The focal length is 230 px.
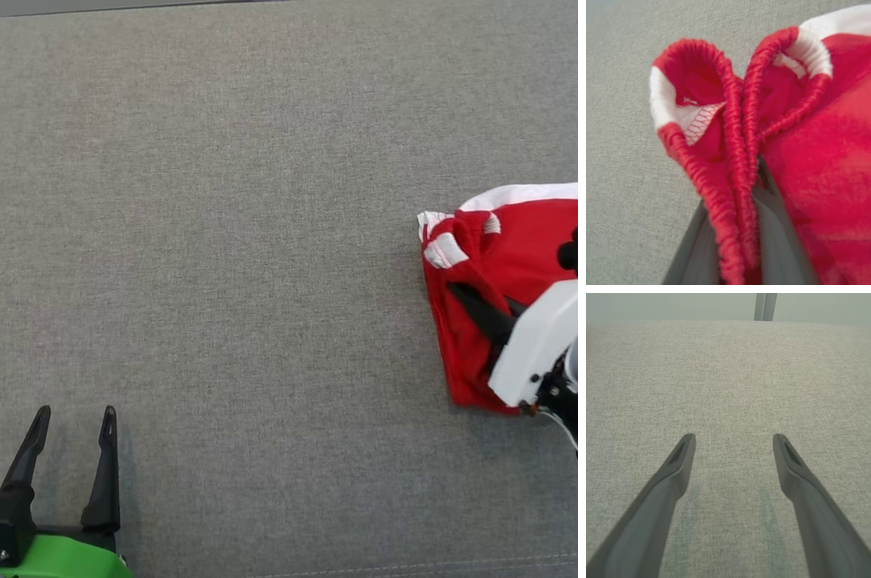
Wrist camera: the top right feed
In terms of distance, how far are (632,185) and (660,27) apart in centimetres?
17.5

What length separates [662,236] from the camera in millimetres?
171

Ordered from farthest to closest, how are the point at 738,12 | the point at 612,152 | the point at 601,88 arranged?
the point at 601,88 → the point at 612,152 → the point at 738,12

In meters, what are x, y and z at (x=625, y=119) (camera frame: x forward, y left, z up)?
(0.234, 0.103, 0.023)

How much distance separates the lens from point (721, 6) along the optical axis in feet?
0.70

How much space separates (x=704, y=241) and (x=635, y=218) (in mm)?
147

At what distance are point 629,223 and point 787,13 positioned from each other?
0.681ft

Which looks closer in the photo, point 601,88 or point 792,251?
point 792,251

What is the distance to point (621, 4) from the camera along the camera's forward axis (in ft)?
1.16

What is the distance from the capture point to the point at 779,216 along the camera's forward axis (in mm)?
68

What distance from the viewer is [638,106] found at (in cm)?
22.8

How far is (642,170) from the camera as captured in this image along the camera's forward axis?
19.9 centimetres

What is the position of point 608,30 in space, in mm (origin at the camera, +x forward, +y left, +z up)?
(334, 173, 162)

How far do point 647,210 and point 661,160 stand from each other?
41 millimetres

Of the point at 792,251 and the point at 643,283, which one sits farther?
the point at 643,283

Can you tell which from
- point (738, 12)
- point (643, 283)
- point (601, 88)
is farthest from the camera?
point (601, 88)

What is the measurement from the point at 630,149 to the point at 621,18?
22.2 centimetres

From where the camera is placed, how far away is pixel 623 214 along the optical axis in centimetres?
19.9

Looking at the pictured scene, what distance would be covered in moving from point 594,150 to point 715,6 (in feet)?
0.63

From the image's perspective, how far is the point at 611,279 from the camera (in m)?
0.19

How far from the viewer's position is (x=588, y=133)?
266 mm

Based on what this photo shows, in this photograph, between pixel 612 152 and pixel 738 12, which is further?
pixel 612 152

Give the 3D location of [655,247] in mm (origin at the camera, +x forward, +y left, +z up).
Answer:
(173, 55, -78)
